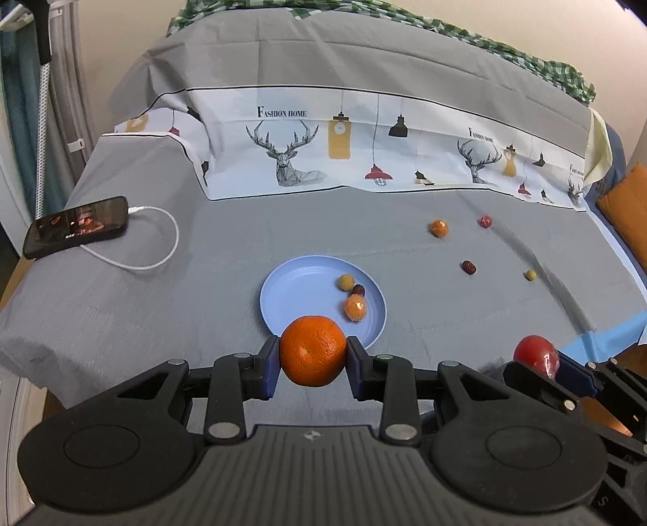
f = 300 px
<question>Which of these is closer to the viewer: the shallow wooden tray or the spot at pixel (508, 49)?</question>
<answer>not in this picture</answer>
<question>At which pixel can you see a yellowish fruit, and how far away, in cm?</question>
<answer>(346, 282), 50.0 cm</answer>
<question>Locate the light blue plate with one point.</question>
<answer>(291, 300)</answer>
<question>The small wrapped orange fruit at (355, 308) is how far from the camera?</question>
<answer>45.6 cm</answer>
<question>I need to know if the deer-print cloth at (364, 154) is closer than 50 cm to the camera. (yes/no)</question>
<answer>no</answer>
